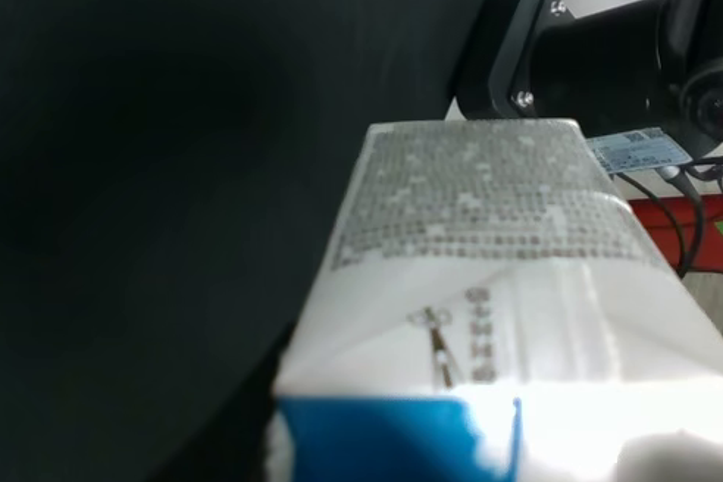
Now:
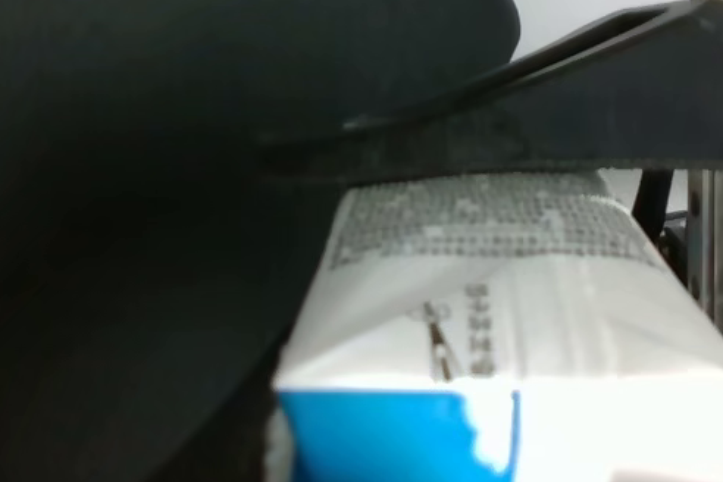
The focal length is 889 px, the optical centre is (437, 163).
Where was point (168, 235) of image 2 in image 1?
out of view
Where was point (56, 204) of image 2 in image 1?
out of view
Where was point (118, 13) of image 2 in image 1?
out of view
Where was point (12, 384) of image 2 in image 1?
[91, 128]
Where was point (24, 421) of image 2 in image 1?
[108, 163]
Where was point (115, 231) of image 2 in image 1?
out of view
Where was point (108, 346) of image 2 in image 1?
[181, 91]
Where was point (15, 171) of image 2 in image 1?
out of view
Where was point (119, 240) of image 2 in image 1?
out of view
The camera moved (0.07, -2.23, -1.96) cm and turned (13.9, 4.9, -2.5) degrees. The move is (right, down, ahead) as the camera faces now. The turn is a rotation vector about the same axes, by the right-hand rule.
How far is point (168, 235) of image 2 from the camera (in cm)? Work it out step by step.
In image 1: out of view, so can't triangulate
Estimated depth ≈ 39.5 cm
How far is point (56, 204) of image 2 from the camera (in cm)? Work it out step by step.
In image 1: out of view, so can't triangulate
Estimated depth ≈ 35.6 cm
